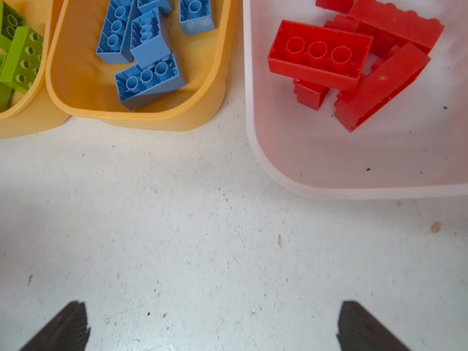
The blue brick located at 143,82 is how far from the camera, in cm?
I'd say 27.7 cm.
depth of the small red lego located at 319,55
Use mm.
Looks like 210 mm.
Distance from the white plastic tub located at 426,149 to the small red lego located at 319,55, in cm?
Straight line: 10.6 cm.
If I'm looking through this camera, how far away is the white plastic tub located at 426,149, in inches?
It's 8.7 in away.
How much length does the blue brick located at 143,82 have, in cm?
That's around 6.5 cm.
